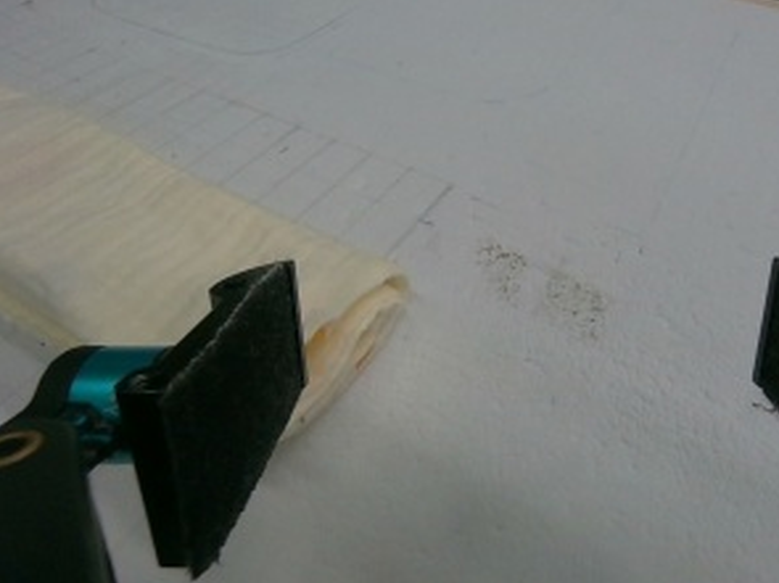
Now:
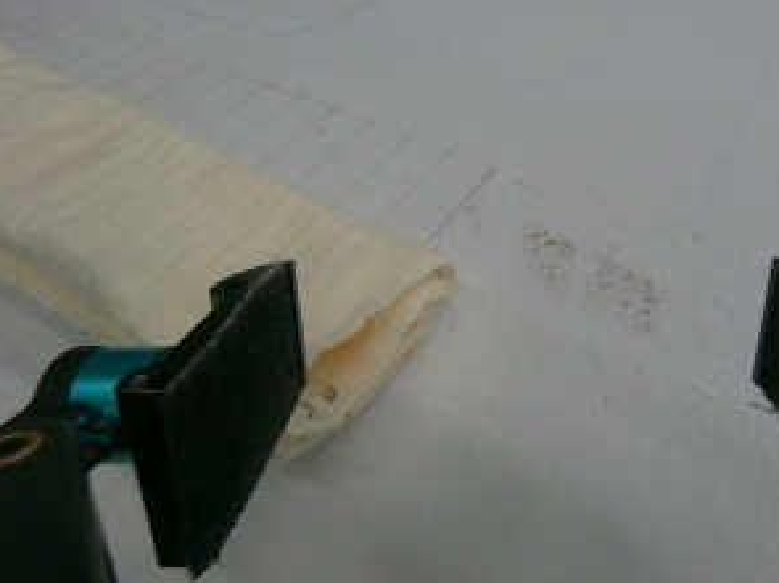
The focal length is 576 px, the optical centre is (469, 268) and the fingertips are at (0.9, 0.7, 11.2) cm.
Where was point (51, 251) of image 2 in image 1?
[7, 266]
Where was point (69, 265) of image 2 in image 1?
[25, 279]
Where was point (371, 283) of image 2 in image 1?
[323, 294]
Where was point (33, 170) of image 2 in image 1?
out of view
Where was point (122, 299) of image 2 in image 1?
[78, 312]
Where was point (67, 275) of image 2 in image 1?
[23, 289]
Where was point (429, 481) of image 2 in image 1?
[382, 482]
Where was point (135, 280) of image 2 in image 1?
[91, 294]
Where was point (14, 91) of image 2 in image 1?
out of view
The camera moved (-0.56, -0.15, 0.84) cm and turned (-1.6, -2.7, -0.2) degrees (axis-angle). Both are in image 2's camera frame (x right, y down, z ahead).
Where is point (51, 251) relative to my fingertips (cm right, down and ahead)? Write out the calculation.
Same point in image 1: (7, 266)
Lens distortion: small
Without the rotation = (7, 266) rotated by (1.6, 2.7, 0.2) degrees = (50, 249)
Parallax in y = 249 - 251 = -2 px, too small to triangulate
Estimated depth ≈ 16.2 cm
Right of the camera = (x - centre x) * depth / focal length = (51 - 469) * 16.2 / 576 = -11.8 cm
Down from the camera = (y - centre y) * depth / focal length = (251 - 268) * 16.2 / 576 = -0.5 cm
Offset = (right, down, depth) - fingertips = (-11.8, -0.5, 16.2) - (0.9, 0.7, 11.2) = (-12.7, -1.2, 5.0) cm
Between the fingers? no
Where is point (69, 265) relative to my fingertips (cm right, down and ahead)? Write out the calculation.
Same point in image 1: (25, 279)
Lens distortion: small
Without the rotation = (25, 279) rotated by (1.6, 2.7, 0.2) degrees = (67, 261)
Parallax in y = 261 - 265 = -4 px, too small to triangulate
Estimated depth ≈ 15.9 cm
Right of the camera = (x - centre x) * depth / focal length = (69 - 469) * 15.9 / 576 = -11.0 cm
Down from the camera = (y - centre y) * depth / focal length = (265 - 268) * 15.9 / 576 = -0.1 cm
Offset = (right, down, depth) - fingertips = (-11.0, -0.1, 15.9) - (0.9, 0.7, 11.2) = (-11.9, -0.8, 4.7) cm
Between the fingers? no
